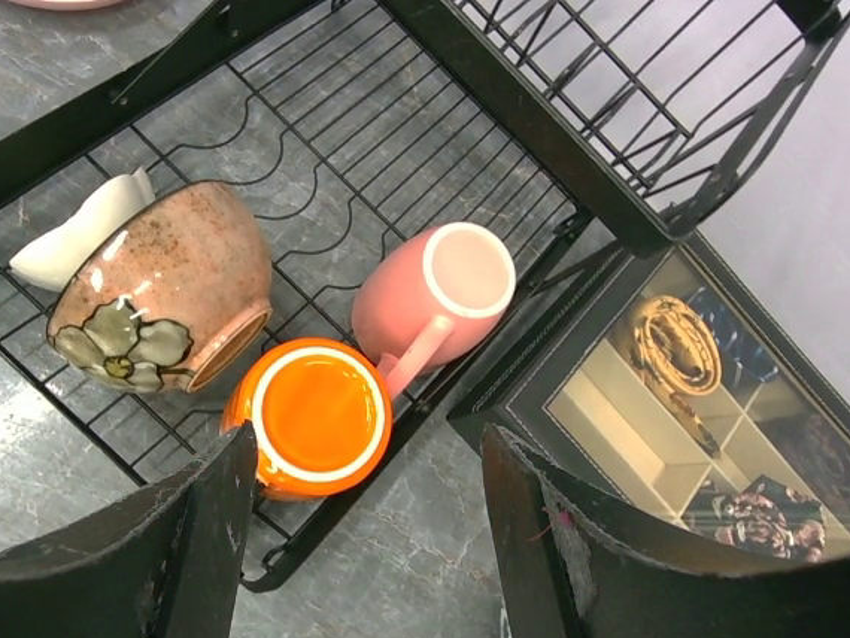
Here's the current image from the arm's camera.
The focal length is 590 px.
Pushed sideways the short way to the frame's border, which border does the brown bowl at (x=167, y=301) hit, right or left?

left

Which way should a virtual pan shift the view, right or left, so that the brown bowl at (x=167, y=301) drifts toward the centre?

left

